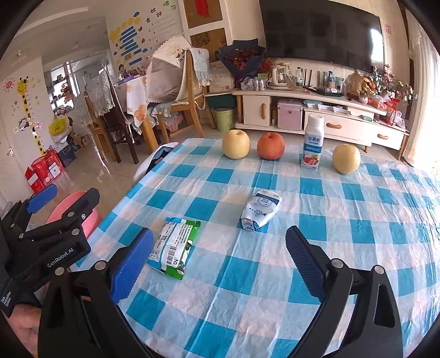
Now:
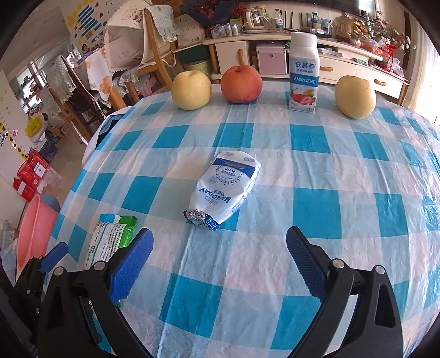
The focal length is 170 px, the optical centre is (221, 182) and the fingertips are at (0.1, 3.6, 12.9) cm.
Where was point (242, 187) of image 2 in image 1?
[272, 209]
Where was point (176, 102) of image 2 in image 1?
[226, 152]
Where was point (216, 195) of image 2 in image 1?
[257, 212]
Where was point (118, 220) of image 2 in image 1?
[184, 222]
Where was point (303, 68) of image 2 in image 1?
[312, 141]
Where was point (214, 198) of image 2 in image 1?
[256, 214]
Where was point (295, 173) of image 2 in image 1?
[301, 206]
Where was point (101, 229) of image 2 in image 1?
[171, 226]
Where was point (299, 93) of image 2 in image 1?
[308, 157]
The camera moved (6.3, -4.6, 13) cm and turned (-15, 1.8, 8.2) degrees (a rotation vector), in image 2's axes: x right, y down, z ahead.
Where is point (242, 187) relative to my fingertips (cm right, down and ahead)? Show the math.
In image 1: (272, 209)
Lens distortion: too large to triangulate
Estimated depth ≈ 16.6 cm
Right of the camera = (x - centre x) * depth / focal length = (242 - 221) * 16.6 / 170 = 2.1 cm
Down from the camera = (y - centre y) * depth / focal length = (187 - 182) * 16.6 / 170 = 0.5 cm
From the fingertips = (right, down, depth) - fingertips = (2.1, 0.5, 16.6) - (0.1, 3.6, 12.9) = (2.0, -3.1, 3.7) cm
Between the fingers? no
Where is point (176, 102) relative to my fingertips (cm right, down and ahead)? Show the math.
In image 1: (226, 152)
Lens distortion: too large to triangulate
Estimated depth ≈ 29.1 cm
Right of the camera ≈ -8.5 cm
Down from the camera ≈ -15.3 cm
From the fingertips = (right, down, depth) - fingertips = (-8.5, -15.3, 29.1) - (0.1, 3.6, 12.9) = (-8.6, -18.9, 16.2) cm
Between the fingers? no
